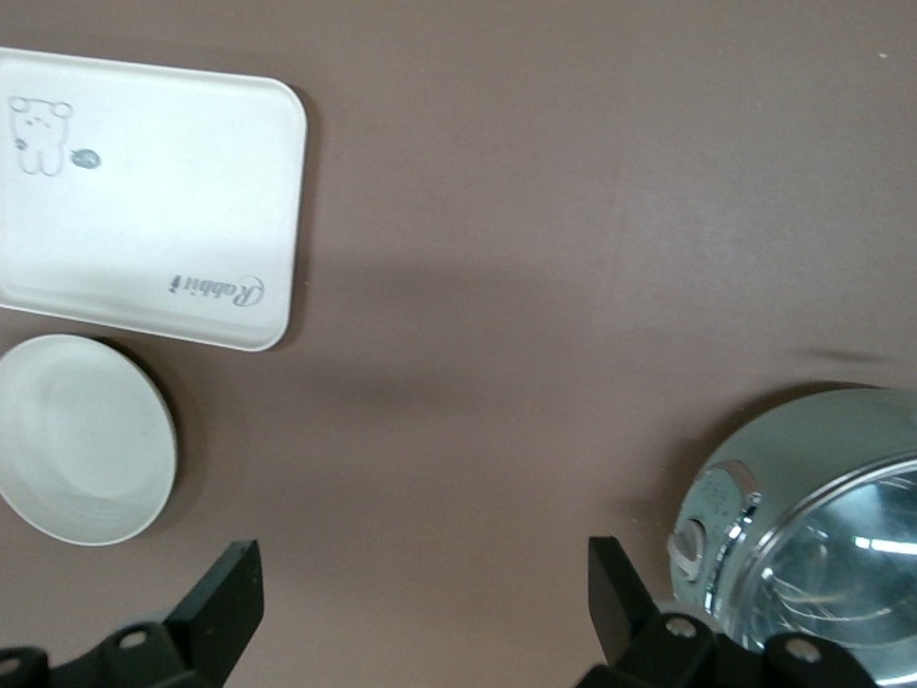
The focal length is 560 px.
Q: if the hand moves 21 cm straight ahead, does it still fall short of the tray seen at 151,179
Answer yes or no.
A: yes
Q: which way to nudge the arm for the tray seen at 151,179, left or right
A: Left.
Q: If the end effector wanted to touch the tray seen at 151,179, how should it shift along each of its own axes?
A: Left 25.1 cm, up 16.5 cm and forward 32.8 cm.
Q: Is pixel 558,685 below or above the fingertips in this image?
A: Below.
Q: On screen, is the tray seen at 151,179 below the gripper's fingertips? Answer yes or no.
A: No.
